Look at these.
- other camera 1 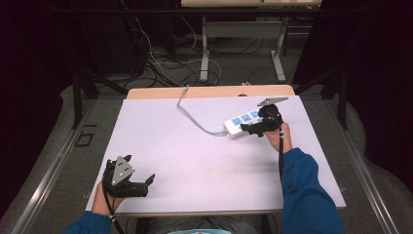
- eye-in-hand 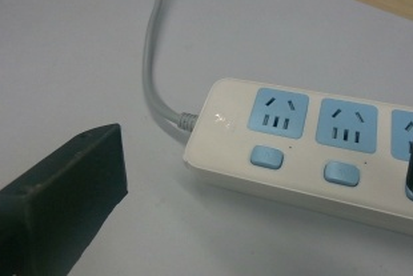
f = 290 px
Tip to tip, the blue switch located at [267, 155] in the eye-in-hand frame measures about 1.9 centimetres.
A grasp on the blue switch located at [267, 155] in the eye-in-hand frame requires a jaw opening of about 1.2 centimetres.
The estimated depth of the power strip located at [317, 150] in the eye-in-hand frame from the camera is 16.8 centimetres.
